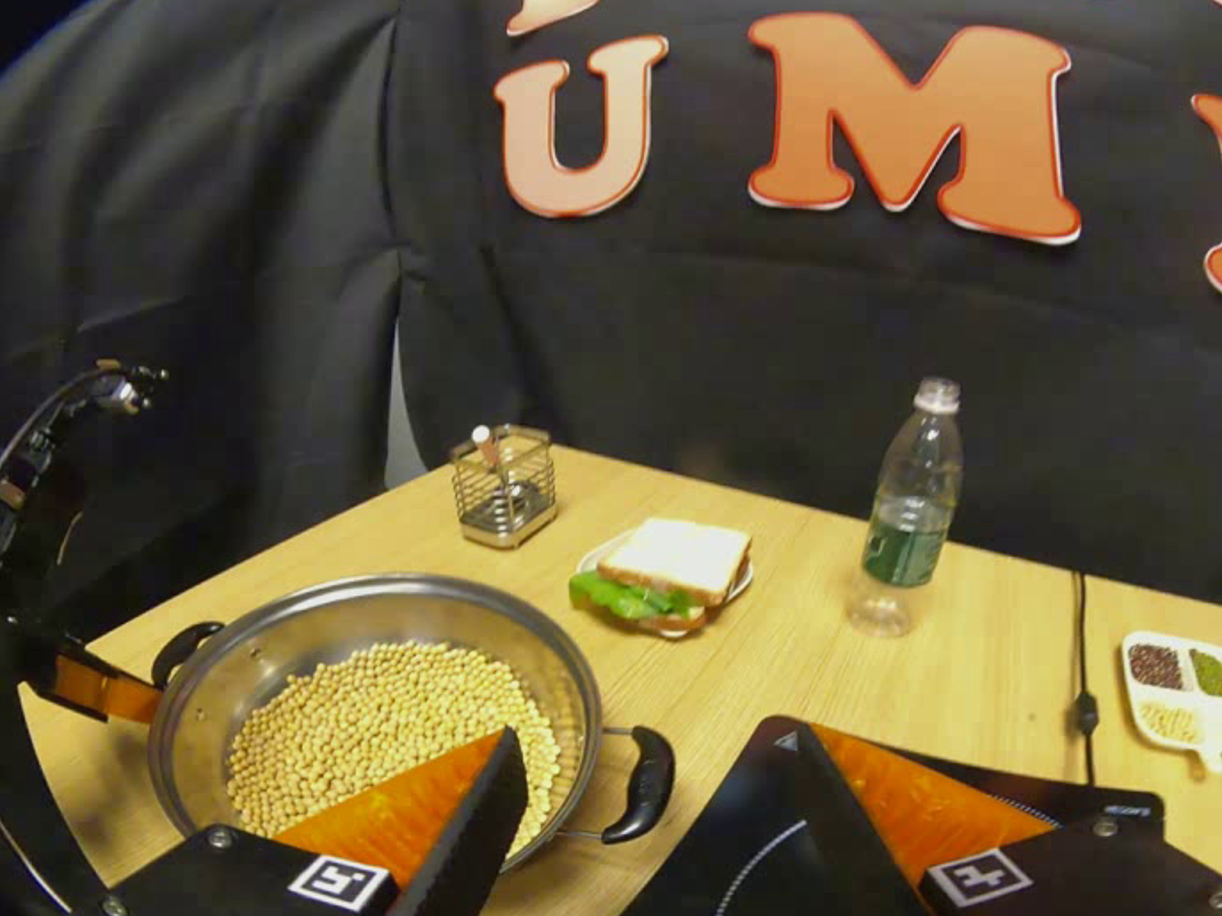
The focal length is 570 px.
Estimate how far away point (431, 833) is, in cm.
8.6
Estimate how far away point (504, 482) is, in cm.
50.9
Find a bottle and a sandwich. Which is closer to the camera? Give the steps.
Bottle: pixel (916, 495), depth ~ 36.8 cm
Sandwich: pixel (664, 575), depth ~ 42.4 cm
Depths: 36.8 < 42.4
Answer: bottle
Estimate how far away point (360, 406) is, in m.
0.825
